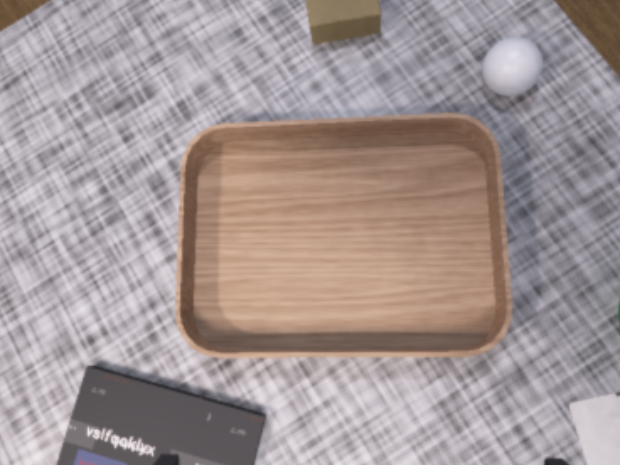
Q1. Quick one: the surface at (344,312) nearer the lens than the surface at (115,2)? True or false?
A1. True

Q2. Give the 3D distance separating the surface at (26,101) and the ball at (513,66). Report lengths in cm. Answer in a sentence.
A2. I'd say 40.4 cm.

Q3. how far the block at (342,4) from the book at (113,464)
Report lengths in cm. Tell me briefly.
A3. About 39.1 cm.

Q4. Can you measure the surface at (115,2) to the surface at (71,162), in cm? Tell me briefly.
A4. 15.1 cm or so.

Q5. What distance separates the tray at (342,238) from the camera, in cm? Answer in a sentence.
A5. It's about 39.6 cm away.

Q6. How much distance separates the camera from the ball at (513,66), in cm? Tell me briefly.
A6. 36.8 cm from the camera.

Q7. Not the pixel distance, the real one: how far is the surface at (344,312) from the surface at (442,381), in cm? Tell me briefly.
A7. Around 8.7 cm.

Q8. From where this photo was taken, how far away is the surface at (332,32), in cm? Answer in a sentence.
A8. I'd say 41.6 cm.

